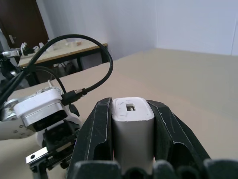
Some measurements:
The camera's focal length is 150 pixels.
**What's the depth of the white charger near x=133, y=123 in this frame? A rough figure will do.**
3 inches.

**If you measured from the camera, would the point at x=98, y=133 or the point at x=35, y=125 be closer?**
The point at x=98, y=133.

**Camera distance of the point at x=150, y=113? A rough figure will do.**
3 inches.

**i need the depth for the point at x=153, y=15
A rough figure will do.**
32 inches.

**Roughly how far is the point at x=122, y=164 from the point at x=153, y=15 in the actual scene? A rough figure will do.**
35 inches.

